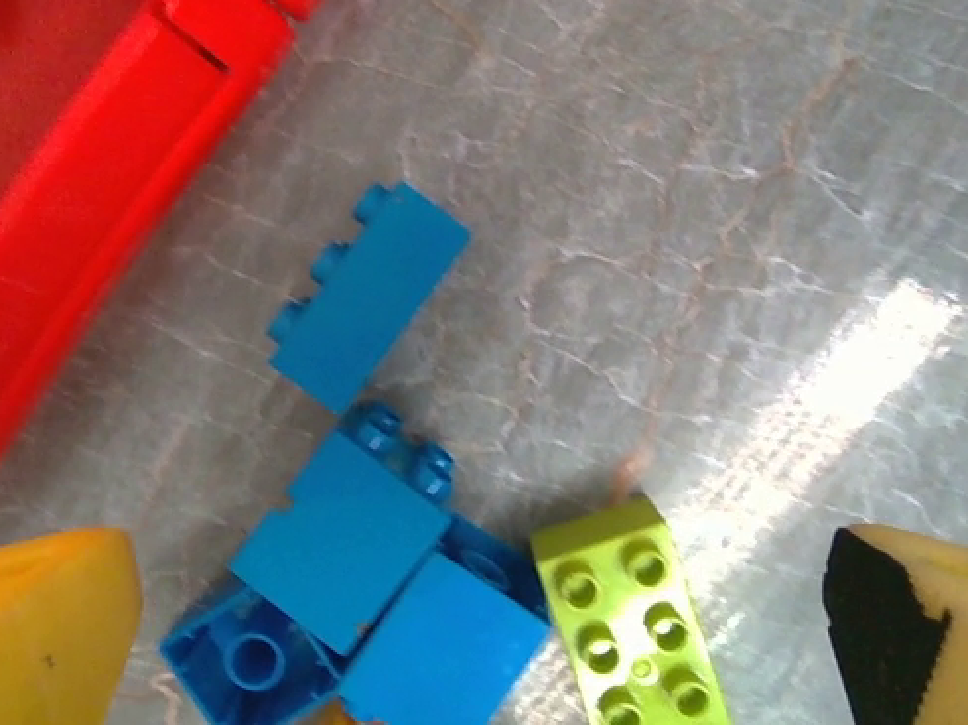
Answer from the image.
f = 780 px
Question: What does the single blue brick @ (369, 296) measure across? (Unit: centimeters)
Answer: It measures about 2.3 cm.

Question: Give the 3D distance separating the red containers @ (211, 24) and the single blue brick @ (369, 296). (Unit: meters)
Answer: approx 0.062 m

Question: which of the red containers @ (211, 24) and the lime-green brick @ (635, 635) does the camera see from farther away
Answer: The lime-green brick is the more distant one.

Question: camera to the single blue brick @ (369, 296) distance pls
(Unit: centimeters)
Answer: Maybe 16.2 cm.

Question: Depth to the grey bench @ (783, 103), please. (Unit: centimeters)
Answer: The grey bench @ (783, 103) sits about 19.1 cm away.

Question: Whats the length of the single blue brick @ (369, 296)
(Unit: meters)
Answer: Roughly 0.047 m at its longest.

